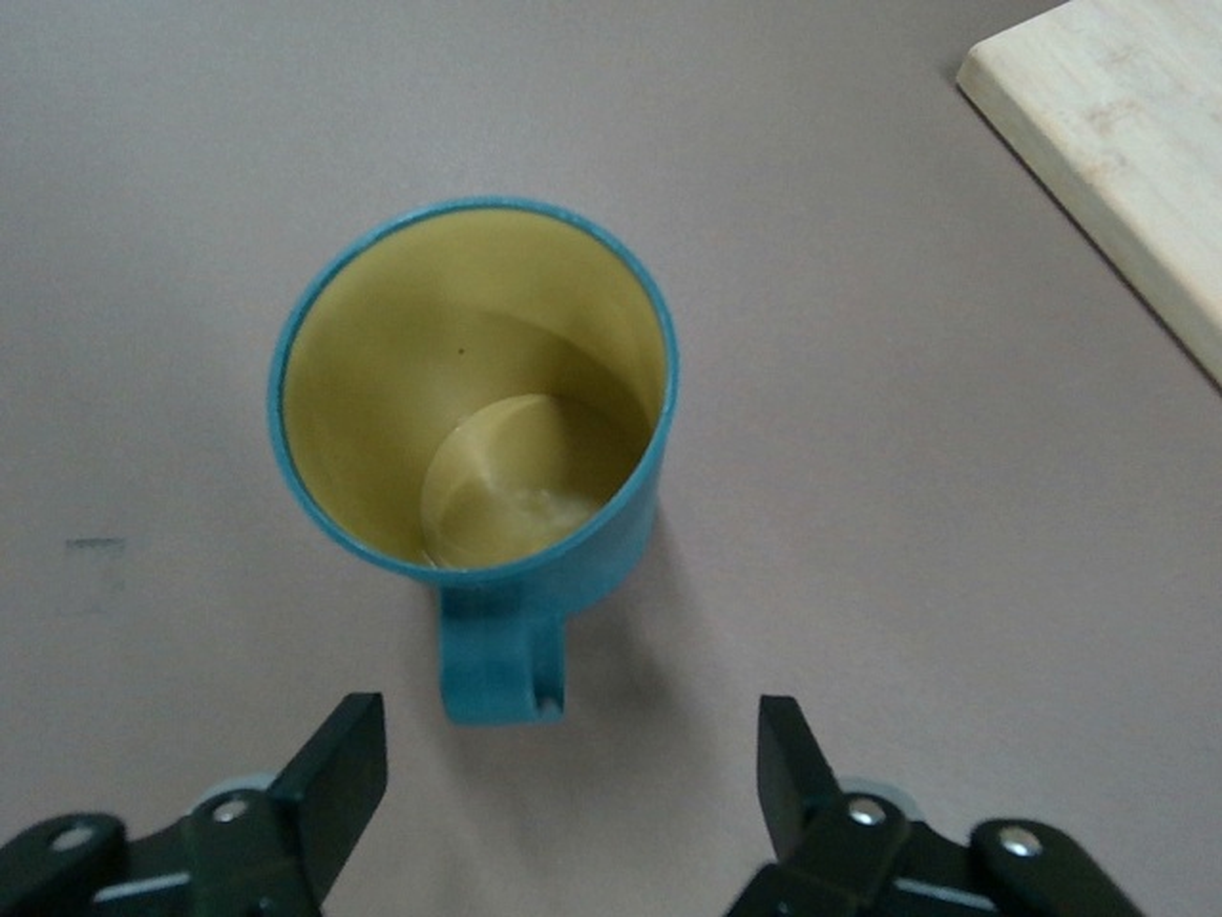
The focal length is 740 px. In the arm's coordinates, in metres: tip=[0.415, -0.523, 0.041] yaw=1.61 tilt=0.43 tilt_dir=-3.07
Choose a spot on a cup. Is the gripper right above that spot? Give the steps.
Cup: at (480, 404)
Where the gripper would land: (585, 743)
Gap right in the picture ≈ -0.034 m
Gap up in the picture ≈ 0.103 m
Picture right, in the arm's axes = (cos(yaw), sin(yaw)) = (cos(1.61), sin(1.61)) = (-0.039, 0.999)
Picture up, in the arm's axes = (-sin(yaw), cos(yaw)) = (-0.999, -0.039)
Move = gap right * picture right + gap up * picture up = -0.034 * (-0.039, 0.999) + 0.103 * (-0.999, -0.039) = (-0.102, -0.038) m
Goal = tip + move = (0.415, -0.523) + (-0.102, -0.038) = (0.313, -0.561) m
Length of the move = sqrt((-0.102)^2 + (-0.038)^2) = 0.109 m
Lined up (within 0.02 m)? 0.109 >= 0.02, so no
